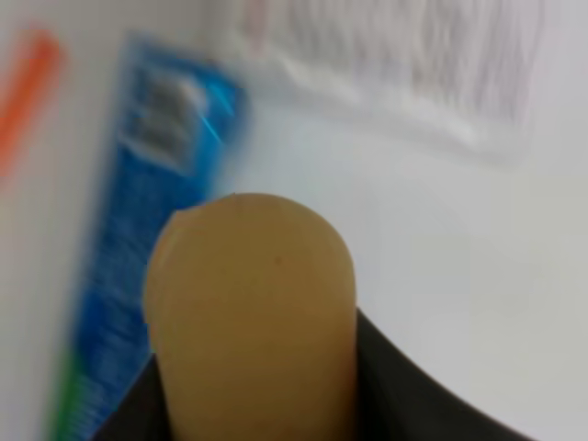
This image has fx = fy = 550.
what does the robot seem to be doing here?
gripping or picking up an object
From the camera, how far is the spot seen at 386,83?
The distance between the lens and the spot seen at 386,83 is 258 mm.
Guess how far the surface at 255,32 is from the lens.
Relative to the camera, the surface at 255,32 sits at a depth of 261 mm.
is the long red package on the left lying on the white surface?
the long package on the left is actually mostly blue, not red.
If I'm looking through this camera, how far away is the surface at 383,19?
From the lens, the surface at 383,19 is about 256 mm away.
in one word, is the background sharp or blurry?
blurry
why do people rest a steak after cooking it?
to keep the juices in
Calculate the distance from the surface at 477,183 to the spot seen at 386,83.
Taking depth into account, the surface at 477,183 and the spot seen at 386,83 are 77 mm apart.
